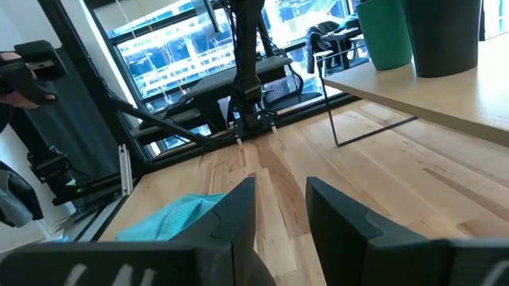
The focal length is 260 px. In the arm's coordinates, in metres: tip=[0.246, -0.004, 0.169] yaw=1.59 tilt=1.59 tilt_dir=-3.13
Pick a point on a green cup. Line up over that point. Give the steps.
Green cup: pixel (382, 20)
Spot straight below the gripper: below the image
Gap right in the image ≈ 0.185 m
Gap up in the image ≈ 0.301 m
Image right, in the arm's axes = (cos(yaw), sin(yaw)) = (cos(1.59), sin(1.59)) = (-0.019, 1.000)
Image up, in the arm's axes = (-sin(yaw), cos(yaw)) = (-1.000, -0.019)
Move = gap right * image right + gap up * image up = 0.185 * (-0.019, 1.000) + 0.301 * (-1.000, -0.019) = (-0.305, 0.179) m
Goal = tip + move = (0.246, -0.004) + (-0.305, 0.179) = (-0.059, 0.175) m
Distance to move = sqrt((-0.305)^2 + 0.179^2) = 0.354 m
Lined up before moving (within 0.02 m)? 0.354 >= 0.02, so no
